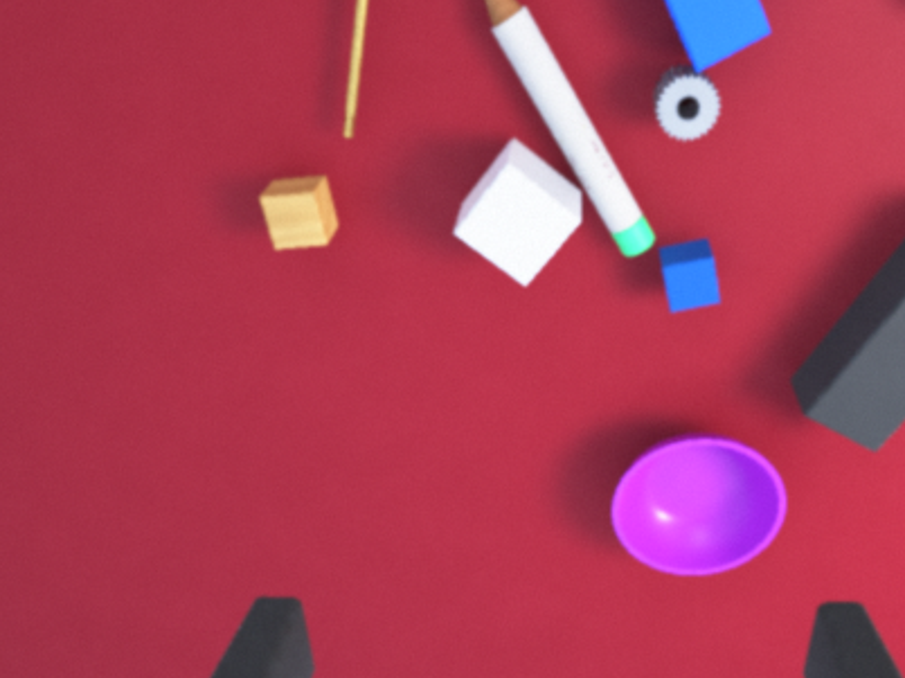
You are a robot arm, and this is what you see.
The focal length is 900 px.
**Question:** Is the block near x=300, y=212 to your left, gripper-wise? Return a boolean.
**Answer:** true

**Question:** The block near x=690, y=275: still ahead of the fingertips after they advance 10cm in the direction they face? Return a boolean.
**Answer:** true

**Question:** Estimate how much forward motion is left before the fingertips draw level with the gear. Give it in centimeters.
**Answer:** Close to 27.3cm.

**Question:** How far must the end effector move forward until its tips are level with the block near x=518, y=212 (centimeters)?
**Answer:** Approximately 25.1cm.

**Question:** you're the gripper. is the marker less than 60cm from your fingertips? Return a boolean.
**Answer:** true

